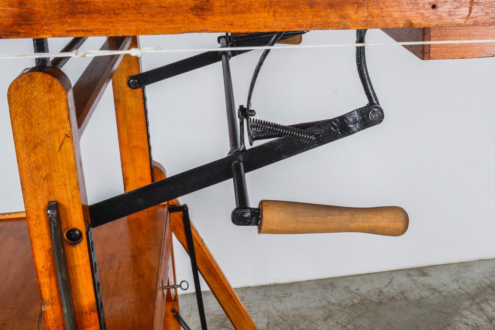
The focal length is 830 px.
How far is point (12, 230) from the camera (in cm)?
88.4
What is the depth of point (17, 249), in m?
0.849
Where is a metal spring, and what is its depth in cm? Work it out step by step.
Pixel: (282, 130)
Edge pixels: (251, 123), (316, 138)
Span in pixels = √((316 - 251)² + (138 - 123)²) = 67 px
True span ≈ 6.1 cm
Distance from the camera = focal length · true span / span in pixels = 830 · 6.1 / 67 = 75.6 cm
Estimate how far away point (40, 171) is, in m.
0.530
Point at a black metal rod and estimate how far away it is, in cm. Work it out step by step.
Pixel: (224, 166)
Edge pixels: (89, 215), (380, 112)
Span in pixels = √((380 - 89)² + (215 - 112)²) = 309 px
True span ≈ 25.6 cm
Distance from the camera = focal length · true span / span in pixels = 830 · 25.6 / 309 = 68.8 cm
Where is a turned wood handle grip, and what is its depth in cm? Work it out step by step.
Pixel: (330, 219)
Edge pixels: (260, 216), (407, 221)
Span in pixels = √((407 - 260)² + (221 - 216)²) = 147 px
True span ≈ 13.0 cm
Distance from the camera = focal length · true span / span in pixels = 830 · 13.0 / 147 = 73.4 cm
